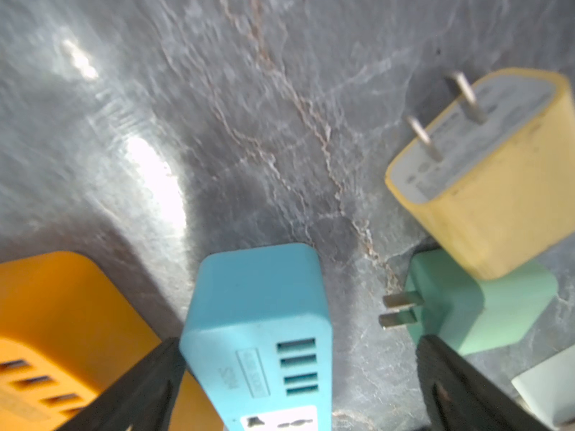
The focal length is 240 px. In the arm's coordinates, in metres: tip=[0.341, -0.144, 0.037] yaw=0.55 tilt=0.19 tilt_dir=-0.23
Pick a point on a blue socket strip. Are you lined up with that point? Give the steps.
Blue socket strip: pixel (262, 317)
Where the gripper would land: (295, 349)
Error right in the picture ~ -0.011 m
Error up in the picture ~ 0.029 m
Picture right, in the arm's axes = (cos(yaw), sin(yaw)) = (cos(0.55), sin(0.55)) = (0.853, 0.523)
Picture up, in the arm's axes = (-sin(yaw), cos(yaw)) = (-0.523, 0.853)
Move = error right * picture right + error up * picture up = -0.011 * (0.853, 0.523) + 0.029 * (-0.523, 0.853) = (-0.025, 0.019) m
New position = tip + move = (0.341, -0.144) + (-0.025, 0.019) = (0.316, -0.125) m
Length of the move = sqrt((-0.025)**2 + 0.019**2) = 0.031 m
Lined up (within 0.02 m)? 0.031 >= 0.02, so no
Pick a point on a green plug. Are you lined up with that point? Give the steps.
Green plug: pixel (482, 309)
Where the gripper would land: (295, 349)
Error right in the picture ~ 0.067 m
Error up in the picture ~ 0.018 m
Picture right, in the arm's axes = (cos(yaw), sin(yaw)) = (cos(0.55), sin(0.55)) = (0.853, 0.523)
Picture up, in the arm's axes = (-sin(yaw), cos(yaw)) = (-0.523, 0.853)
Move = error right * picture right + error up * picture up = 0.067 * (0.853, 0.523) + 0.018 * (-0.523, 0.853) = (0.048, 0.050) m
New position = tip + move = (0.341, -0.144) + (0.048, 0.050) = (0.389, -0.094) m
Length of the move = sqrt(0.048**2 + 0.050**2) = 0.069 m
Lined up (within 0.02 m)? 0.069 >= 0.02, so no
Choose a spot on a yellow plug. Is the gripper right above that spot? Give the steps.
Yellow plug: pixel (501, 179)
Where the gripper would land: (295, 349)
Error right in the picture ~ 0.050 m
Error up in the picture ~ 0.068 m
Picture right, in the arm's axes = (cos(yaw), sin(yaw)) = (cos(0.55), sin(0.55)) = (0.853, 0.523)
Picture up, in the arm's axes = (-sin(yaw), cos(yaw)) = (-0.523, 0.853)
Move = error right * picture right + error up * picture up = 0.050 * (0.853, 0.523) + 0.068 * (-0.523, 0.853) = (0.007, 0.084) m
New position = tip + move = (0.341, -0.144) + (0.007, 0.084) = (0.348, -0.060) m
Length of the move = sqrt(0.007**2 + 0.084**2) = 0.084 m
Lined up (within 0.02 m)? 0.084 >= 0.02, so no
